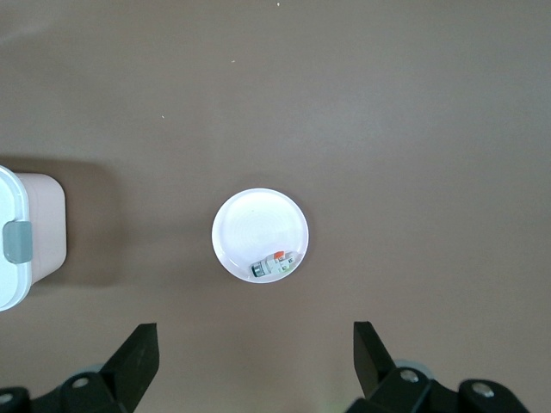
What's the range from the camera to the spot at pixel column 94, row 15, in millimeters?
Close to 605 mm.

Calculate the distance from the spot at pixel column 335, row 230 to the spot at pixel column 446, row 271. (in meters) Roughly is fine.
My estimate is 0.24 m.

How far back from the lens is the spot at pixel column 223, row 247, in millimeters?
647 mm, roughly.

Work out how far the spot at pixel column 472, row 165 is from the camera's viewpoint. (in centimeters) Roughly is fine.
I'd estimate 62 cm.

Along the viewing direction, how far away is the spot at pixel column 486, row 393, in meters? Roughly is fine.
About 0.09 m.

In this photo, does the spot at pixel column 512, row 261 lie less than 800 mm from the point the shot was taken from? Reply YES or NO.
YES.

